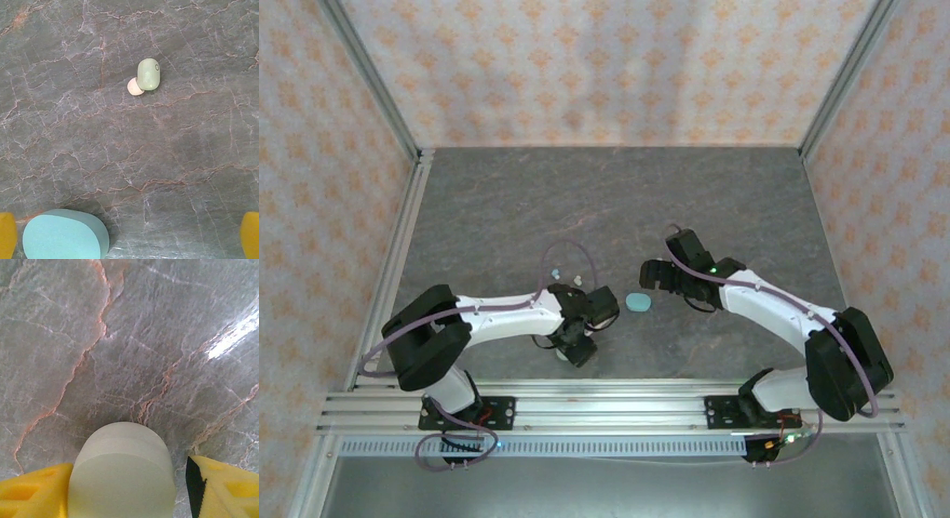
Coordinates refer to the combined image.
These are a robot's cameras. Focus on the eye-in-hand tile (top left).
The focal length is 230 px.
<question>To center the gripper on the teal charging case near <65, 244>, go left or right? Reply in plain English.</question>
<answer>The teal charging case near <65, 244> is positioned to the gripper's left.</answer>
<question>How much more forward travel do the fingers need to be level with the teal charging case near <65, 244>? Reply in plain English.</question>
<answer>The fingertips would draw even with the teal charging case near <65, 244> after a forward move of 1.5 in.</answer>
